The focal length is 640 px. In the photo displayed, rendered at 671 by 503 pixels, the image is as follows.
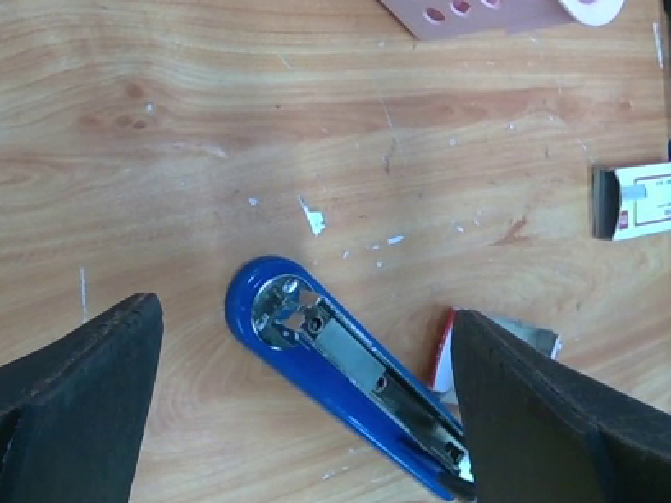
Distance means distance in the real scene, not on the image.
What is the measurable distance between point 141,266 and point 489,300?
0.565 feet

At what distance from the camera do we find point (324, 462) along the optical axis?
26.9cm

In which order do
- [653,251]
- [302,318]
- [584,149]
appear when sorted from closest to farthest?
[302,318] < [584,149] < [653,251]

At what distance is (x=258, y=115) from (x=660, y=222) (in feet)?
0.825

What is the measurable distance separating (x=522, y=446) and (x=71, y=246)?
0.161 meters

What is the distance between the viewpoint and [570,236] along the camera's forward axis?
1.134ft

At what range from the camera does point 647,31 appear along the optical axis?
371 millimetres

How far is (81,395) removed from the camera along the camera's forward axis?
97mm

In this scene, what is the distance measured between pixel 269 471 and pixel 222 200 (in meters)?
0.109

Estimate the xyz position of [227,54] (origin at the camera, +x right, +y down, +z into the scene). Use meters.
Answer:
(-0.040, -0.072, 0.232)

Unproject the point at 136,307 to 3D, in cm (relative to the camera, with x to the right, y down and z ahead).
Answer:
(-4.2, 1.2, 13.3)

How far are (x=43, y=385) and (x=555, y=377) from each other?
0.076 metres

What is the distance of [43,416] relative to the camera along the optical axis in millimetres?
83

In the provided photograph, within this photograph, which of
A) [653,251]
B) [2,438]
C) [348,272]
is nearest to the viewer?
[2,438]

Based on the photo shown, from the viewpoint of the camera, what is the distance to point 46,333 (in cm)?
20.5

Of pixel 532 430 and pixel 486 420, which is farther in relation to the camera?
pixel 486 420

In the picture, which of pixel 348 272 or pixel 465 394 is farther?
pixel 348 272

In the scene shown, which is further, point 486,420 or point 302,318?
point 302,318

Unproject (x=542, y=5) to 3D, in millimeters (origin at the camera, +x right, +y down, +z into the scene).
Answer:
(69, -83, 216)

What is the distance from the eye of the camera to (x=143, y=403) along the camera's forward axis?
0.135 metres

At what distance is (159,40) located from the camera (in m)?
0.218

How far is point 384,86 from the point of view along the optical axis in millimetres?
273

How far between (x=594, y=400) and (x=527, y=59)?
261 millimetres
